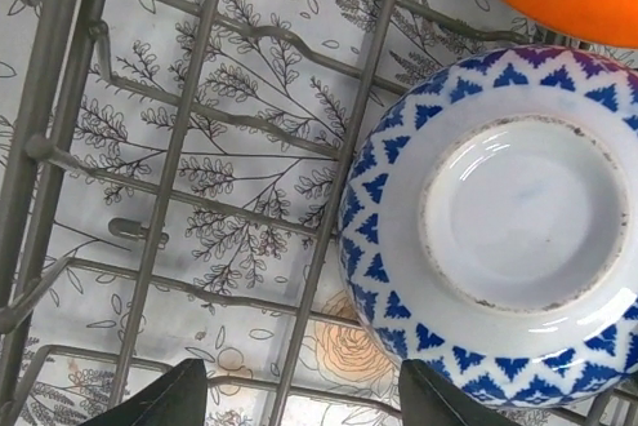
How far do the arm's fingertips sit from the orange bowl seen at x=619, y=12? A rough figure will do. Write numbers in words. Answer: Thirteen centimetres
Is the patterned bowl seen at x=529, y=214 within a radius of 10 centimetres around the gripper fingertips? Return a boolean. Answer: True
